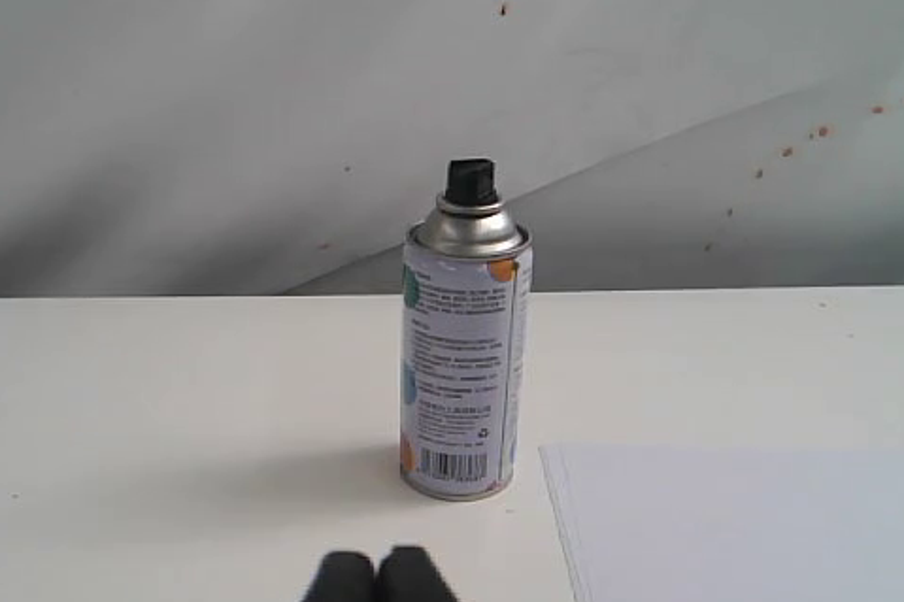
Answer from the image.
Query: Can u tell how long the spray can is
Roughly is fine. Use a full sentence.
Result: The estimated length of the spray can is 17 cm.
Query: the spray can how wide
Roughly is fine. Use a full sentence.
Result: The estimated width of the spray can is 6 cm.
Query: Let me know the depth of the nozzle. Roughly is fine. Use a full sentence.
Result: The nozzle sits 42 cm from the camera.
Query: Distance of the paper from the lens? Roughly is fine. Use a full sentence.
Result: In this image, the depth of the paper is roughly 40 cm.
